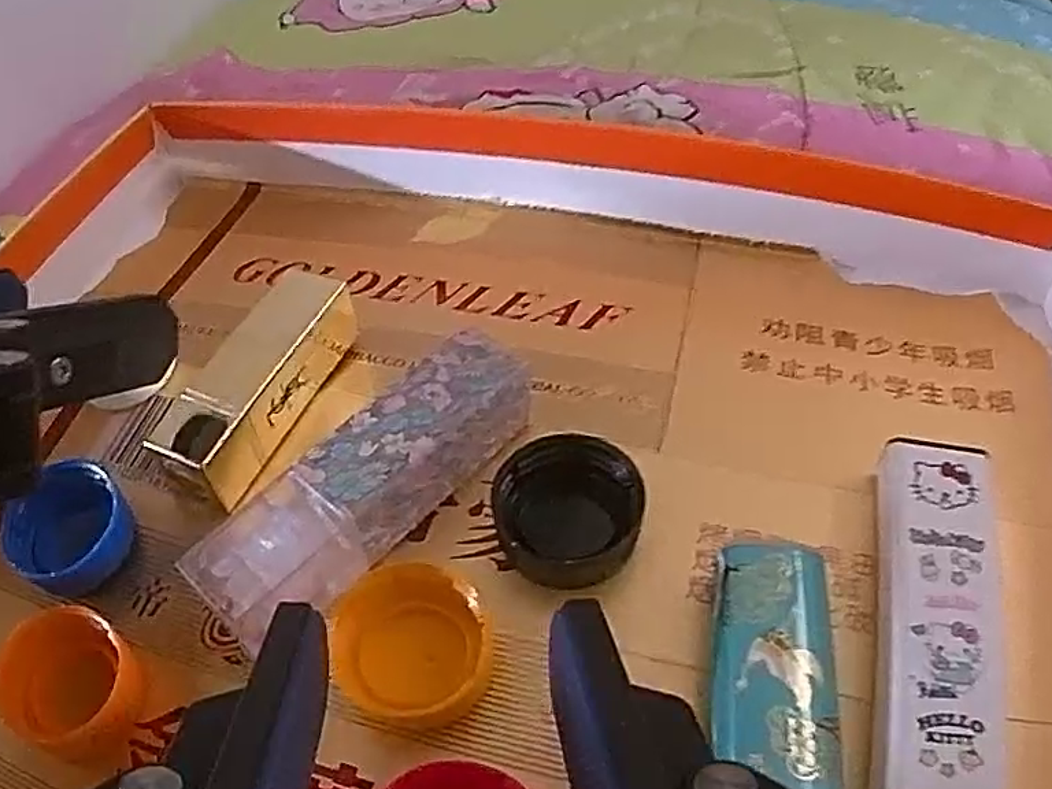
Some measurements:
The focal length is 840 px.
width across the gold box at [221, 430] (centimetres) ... 2.4
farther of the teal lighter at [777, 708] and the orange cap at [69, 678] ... orange cap
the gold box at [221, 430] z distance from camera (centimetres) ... 17.6
